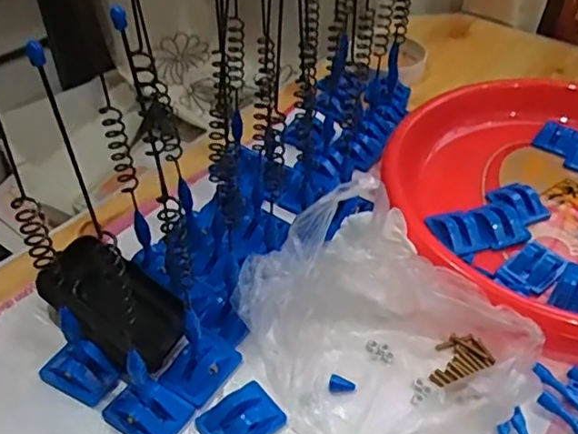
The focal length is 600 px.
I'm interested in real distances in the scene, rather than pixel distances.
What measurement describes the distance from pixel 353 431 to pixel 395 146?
0.249 metres

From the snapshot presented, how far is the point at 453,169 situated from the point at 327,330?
0.686 feet

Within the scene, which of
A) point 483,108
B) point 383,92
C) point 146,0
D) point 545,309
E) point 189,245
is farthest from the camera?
point 146,0

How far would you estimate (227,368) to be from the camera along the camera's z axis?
374 millimetres

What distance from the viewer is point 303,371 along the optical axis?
0.370m

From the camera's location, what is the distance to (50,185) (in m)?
1.253

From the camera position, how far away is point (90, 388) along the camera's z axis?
1.189 ft

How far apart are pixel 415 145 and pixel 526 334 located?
0.200 metres

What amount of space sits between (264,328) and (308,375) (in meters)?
0.041

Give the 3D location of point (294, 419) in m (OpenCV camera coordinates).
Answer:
(0.004, 0.119, 0.349)

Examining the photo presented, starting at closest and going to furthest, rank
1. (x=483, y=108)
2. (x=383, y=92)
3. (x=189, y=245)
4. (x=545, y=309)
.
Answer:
(x=545, y=309) → (x=189, y=245) → (x=483, y=108) → (x=383, y=92)

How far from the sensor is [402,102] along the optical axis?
2.001 ft

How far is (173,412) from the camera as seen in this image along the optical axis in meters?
0.353

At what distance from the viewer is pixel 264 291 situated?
1.225 ft

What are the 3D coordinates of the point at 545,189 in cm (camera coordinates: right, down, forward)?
(21.8, -2.3, 50.4)

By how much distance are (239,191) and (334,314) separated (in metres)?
0.124

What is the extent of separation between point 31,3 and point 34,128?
0.227m

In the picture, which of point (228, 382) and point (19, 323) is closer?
point (228, 382)

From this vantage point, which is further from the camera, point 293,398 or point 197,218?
point 197,218

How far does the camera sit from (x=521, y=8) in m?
0.743

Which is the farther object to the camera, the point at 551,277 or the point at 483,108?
the point at 483,108

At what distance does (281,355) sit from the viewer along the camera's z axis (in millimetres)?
365

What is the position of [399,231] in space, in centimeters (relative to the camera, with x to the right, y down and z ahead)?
(7.8, 1.0, 42.1)
